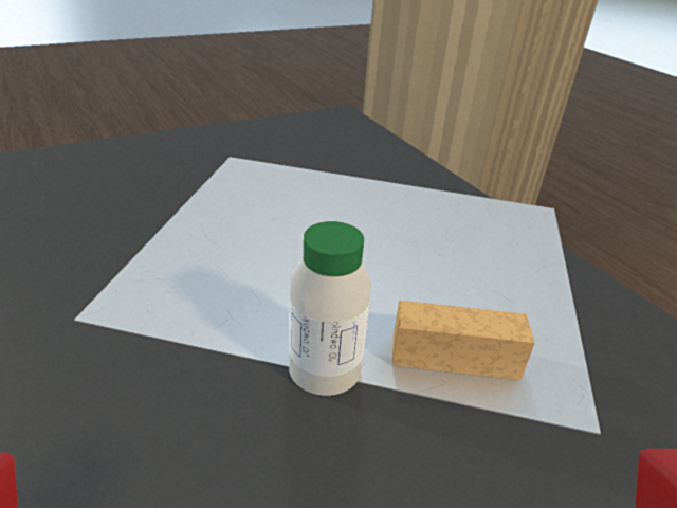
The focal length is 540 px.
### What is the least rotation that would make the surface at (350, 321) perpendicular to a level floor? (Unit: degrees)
1

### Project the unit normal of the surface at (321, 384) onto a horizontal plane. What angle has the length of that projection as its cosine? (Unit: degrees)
0

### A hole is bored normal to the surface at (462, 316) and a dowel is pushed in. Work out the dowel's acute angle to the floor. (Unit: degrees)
90

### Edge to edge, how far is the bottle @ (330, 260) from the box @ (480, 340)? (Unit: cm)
1.9

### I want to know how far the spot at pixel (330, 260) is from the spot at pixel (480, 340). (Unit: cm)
10.6

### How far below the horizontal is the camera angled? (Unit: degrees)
35

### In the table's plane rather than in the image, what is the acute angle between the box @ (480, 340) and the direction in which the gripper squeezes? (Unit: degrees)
6

